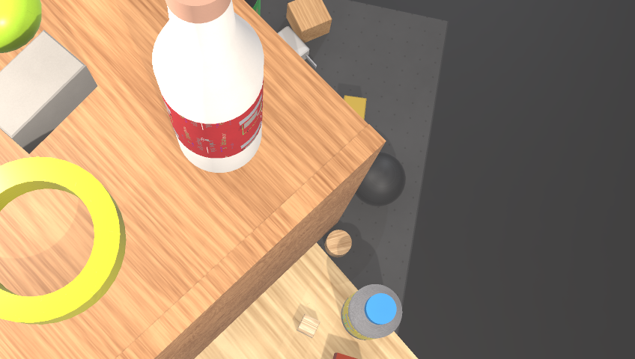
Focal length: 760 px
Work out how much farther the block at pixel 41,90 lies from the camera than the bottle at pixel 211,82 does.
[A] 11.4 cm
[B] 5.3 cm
A

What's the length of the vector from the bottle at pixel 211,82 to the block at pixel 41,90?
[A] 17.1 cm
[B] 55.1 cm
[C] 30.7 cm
A

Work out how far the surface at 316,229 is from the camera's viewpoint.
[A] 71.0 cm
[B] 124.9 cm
A

